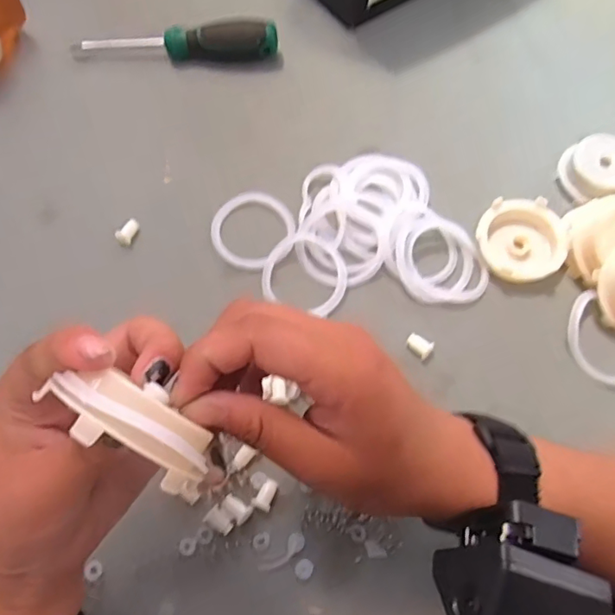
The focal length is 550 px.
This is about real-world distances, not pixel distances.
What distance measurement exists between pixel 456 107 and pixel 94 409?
377mm

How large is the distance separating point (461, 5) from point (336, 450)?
0.43 metres

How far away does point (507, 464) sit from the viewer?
222 millimetres

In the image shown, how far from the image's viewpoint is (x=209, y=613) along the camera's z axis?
283 millimetres

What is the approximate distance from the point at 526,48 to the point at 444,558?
0.42 metres

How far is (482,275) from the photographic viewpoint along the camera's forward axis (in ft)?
1.21

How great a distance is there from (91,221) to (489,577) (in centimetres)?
33.0

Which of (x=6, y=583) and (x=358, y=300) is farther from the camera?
(x=358, y=300)

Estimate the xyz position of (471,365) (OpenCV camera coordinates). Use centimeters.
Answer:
(10.6, 3.8, 35.1)

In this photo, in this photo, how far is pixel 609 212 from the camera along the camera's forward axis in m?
0.34

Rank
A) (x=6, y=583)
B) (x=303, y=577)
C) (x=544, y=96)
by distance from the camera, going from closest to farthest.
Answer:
(x=6, y=583)
(x=303, y=577)
(x=544, y=96)

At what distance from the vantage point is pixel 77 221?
384 mm

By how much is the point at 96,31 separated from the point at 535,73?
0.35 metres

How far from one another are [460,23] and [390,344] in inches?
11.68

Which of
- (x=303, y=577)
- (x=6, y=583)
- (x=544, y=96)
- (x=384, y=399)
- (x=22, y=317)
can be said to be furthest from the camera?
(x=544, y=96)

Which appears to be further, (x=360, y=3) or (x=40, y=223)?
(x=360, y=3)

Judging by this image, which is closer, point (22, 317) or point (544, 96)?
point (22, 317)

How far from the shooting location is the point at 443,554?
203mm

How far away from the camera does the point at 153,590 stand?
286 millimetres

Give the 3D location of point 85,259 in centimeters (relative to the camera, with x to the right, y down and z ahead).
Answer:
(-14.8, -3.1, 37.3)

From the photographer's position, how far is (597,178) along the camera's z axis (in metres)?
0.38

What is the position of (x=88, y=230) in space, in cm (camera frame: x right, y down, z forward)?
(-14.9, -5.2, 38.3)

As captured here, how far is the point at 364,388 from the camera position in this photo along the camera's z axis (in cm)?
18.5
